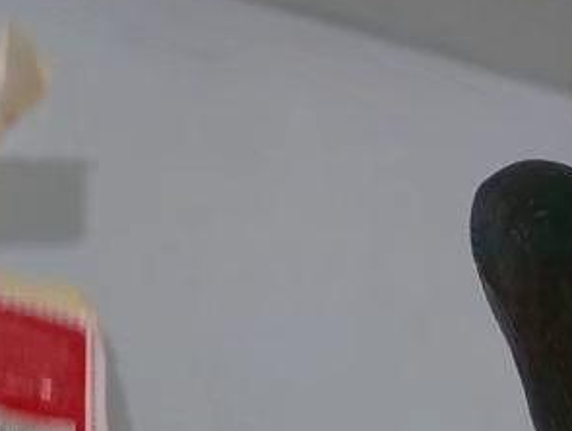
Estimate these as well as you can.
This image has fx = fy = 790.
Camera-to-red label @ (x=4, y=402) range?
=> ~21.9 cm
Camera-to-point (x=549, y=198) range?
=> ~9.4 cm
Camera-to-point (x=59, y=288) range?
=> ~30.2 cm
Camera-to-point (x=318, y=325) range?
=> ~33.8 cm
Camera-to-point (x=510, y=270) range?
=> ~9.9 cm
